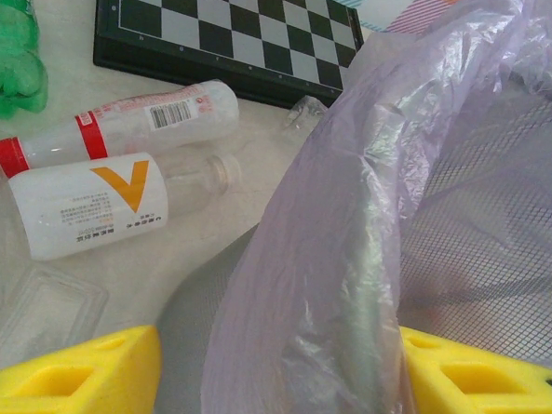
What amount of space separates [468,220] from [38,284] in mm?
322

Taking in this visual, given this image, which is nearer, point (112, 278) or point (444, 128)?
point (444, 128)

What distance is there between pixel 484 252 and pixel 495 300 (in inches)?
1.46

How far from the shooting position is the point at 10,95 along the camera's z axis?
0.889ft

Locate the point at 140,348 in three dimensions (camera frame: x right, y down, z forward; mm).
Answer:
(-30, 31, 78)

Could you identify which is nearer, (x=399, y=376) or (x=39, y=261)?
(x=399, y=376)

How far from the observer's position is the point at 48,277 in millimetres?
279

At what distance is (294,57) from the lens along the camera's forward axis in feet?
1.488

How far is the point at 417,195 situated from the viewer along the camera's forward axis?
8.7 cm

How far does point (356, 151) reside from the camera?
85 millimetres

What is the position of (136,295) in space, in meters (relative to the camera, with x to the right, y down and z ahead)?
(-0.120, 0.076, 0.310)

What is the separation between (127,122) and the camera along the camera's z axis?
11.78 inches

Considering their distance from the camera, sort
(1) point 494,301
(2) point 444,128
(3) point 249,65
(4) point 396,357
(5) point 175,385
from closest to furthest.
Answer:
(4) point 396,357
(2) point 444,128
(1) point 494,301
(5) point 175,385
(3) point 249,65

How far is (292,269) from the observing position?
0.294 feet

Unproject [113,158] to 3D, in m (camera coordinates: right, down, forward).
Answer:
(-0.127, -0.038, 0.279)

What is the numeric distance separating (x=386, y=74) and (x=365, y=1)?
613 mm

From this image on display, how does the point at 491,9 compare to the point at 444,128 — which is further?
the point at 491,9

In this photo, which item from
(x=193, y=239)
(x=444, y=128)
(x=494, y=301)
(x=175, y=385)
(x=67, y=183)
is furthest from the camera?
(x=193, y=239)

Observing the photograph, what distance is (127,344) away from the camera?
7.6 centimetres

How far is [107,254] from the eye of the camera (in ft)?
1.009

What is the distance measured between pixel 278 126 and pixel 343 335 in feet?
1.333

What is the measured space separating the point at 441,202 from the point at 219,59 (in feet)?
0.883
